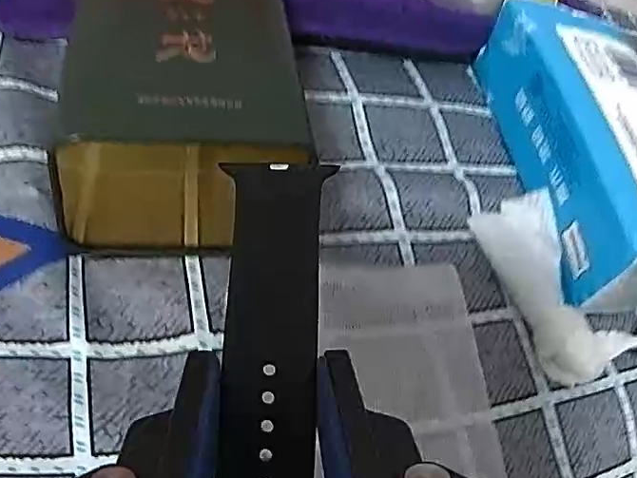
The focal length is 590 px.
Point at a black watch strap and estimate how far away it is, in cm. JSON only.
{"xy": [266, 398], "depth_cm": 11.7}
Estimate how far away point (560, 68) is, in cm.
24.1
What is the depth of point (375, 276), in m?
0.22
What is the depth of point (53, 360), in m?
0.18
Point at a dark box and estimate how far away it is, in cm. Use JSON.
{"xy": [181, 94], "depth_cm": 16.9}
